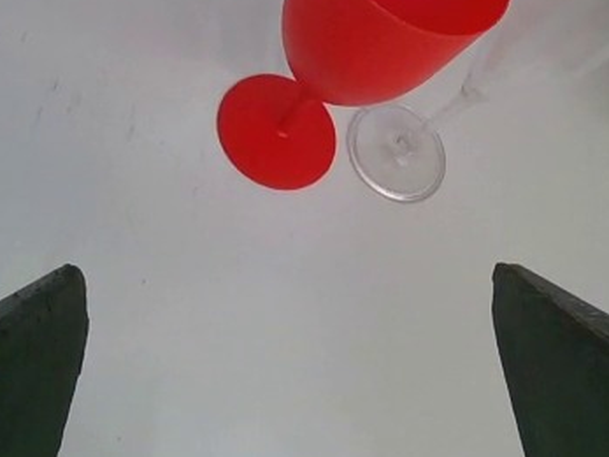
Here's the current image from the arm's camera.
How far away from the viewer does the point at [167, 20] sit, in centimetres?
Approx. 40.4 cm.

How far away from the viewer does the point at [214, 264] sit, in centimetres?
Approx. 37.1 cm.

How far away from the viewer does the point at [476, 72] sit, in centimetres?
Approx. 33.7 cm.

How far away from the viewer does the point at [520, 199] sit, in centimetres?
Approx. 46.4 cm.

